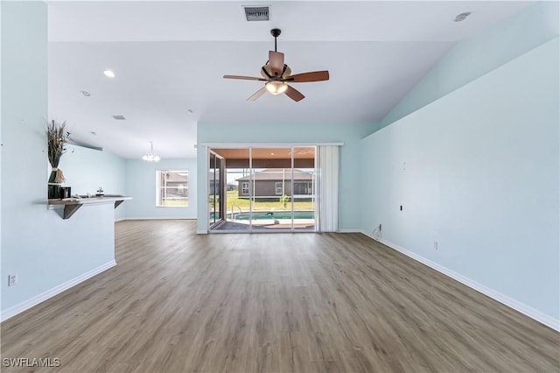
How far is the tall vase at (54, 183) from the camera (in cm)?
305.3
